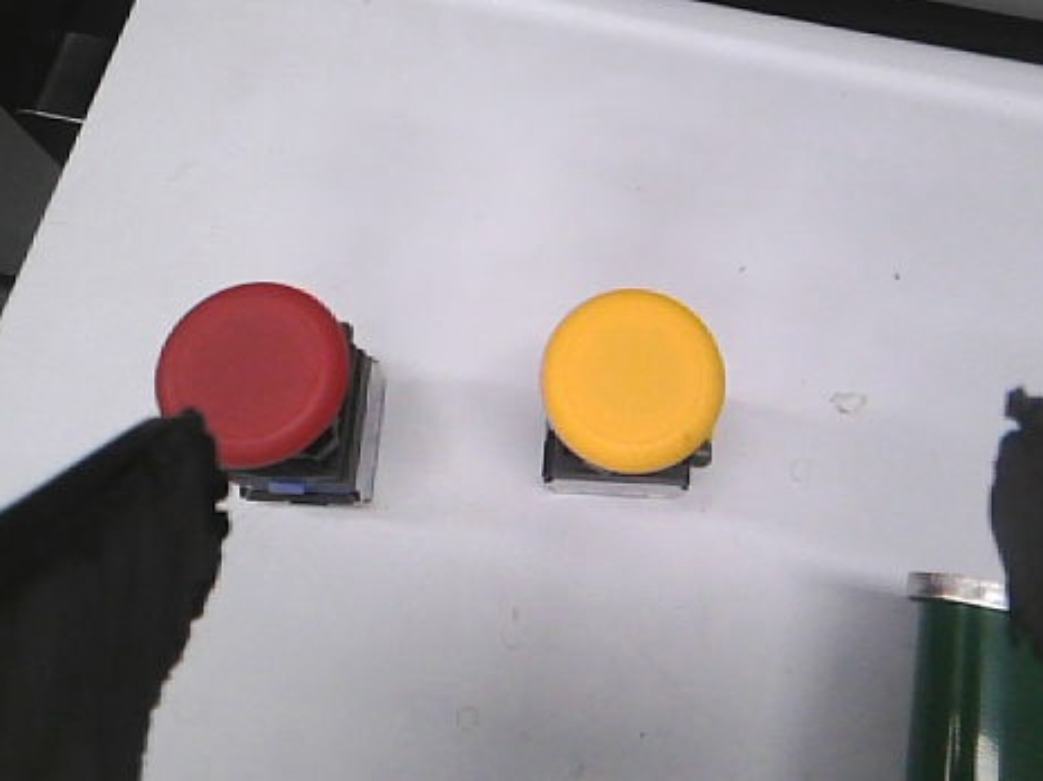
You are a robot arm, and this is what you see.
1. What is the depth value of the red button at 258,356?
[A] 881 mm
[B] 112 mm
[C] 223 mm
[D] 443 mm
[C] 223 mm
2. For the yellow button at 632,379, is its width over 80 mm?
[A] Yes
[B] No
[B] No
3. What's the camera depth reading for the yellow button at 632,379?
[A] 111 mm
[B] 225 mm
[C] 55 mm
[B] 225 mm
